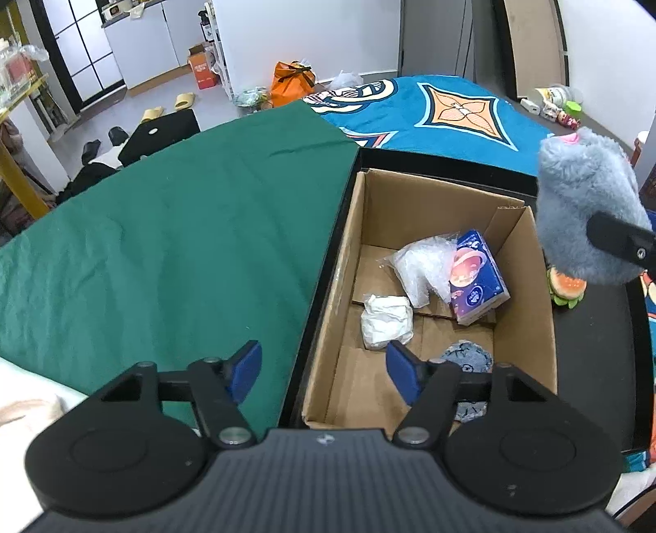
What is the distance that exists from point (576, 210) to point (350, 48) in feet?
5.175

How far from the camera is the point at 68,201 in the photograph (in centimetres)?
42.8

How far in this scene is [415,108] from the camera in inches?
18.58

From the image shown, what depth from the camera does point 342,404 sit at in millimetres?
222

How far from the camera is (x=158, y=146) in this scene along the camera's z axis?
87.9 cm

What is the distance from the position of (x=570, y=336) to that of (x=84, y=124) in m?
3.100

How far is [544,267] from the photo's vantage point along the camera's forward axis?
176 millimetres

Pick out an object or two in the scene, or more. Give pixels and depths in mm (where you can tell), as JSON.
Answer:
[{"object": "box", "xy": [529, 328], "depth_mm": 183}, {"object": "patterned cloth", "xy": [468, 356], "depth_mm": 210}, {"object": "grey plush", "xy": [586, 209]}]

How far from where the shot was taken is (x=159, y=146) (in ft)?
2.887

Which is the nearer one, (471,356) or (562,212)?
(562,212)

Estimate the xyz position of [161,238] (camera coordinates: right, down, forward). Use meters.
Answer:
(-0.214, -0.045, 0.359)

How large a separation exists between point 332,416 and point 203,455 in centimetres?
18.6

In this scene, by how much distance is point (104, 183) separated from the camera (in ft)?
1.446

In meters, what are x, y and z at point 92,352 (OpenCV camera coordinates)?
(-0.275, 0.095, 0.276)

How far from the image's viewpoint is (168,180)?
1.387 ft

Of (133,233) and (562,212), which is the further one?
(133,233)

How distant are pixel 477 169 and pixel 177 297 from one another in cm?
39.1

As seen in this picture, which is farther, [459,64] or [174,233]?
[459,64]
